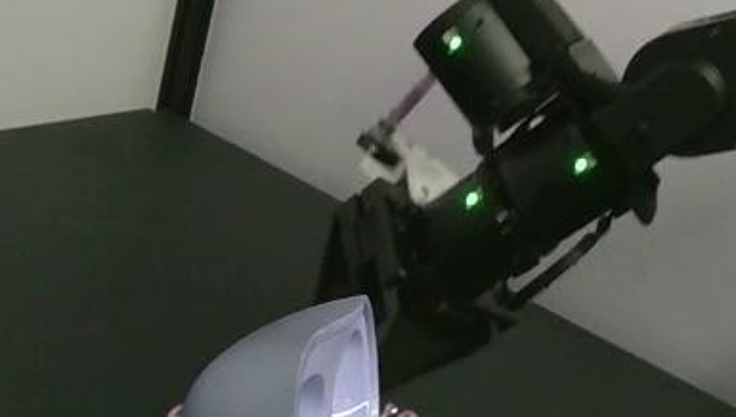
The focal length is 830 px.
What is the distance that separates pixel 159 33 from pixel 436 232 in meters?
0.61

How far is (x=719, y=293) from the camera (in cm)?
69.6

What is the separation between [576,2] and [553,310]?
0.29 metres

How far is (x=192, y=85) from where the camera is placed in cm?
97.1

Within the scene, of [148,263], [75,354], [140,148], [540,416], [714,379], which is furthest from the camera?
[140,148]

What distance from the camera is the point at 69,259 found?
2.081ft

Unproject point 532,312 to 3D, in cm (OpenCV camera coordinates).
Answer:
(14.7, 9.2, 73.3)

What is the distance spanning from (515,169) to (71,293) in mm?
347

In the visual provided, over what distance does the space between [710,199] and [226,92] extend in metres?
0.53

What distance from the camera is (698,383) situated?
724mm

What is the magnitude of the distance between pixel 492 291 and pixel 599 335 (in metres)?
0.37

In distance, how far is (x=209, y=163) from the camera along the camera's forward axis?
850 mm

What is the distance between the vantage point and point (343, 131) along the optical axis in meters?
0.87

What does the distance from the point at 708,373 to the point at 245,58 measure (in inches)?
22.48

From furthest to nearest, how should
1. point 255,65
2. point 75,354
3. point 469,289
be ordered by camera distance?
1. point 255,65
2. point 75,354
3. point 469,289

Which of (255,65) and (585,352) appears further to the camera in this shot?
(255,65)

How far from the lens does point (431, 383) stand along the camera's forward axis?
0.60 m

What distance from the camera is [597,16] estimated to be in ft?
2.29

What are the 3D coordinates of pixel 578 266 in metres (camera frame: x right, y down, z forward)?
(0.196, 0.054, 0.762)

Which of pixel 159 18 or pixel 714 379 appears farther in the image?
pixel 159 18

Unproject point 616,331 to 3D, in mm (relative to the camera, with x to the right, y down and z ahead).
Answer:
(230, 114, 755)

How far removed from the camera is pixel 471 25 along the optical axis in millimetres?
389

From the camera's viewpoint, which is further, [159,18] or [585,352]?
[159,18]
